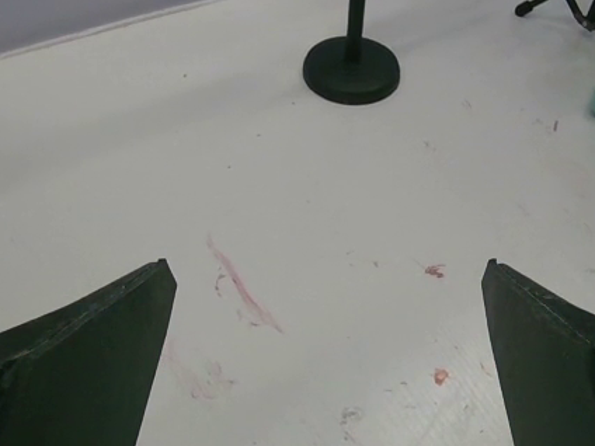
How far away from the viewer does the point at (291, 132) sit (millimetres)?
561 mm
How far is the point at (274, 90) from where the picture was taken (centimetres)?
60.2 cm
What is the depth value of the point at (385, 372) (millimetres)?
404 mm
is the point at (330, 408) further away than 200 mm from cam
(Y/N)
Y
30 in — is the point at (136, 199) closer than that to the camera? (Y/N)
Y
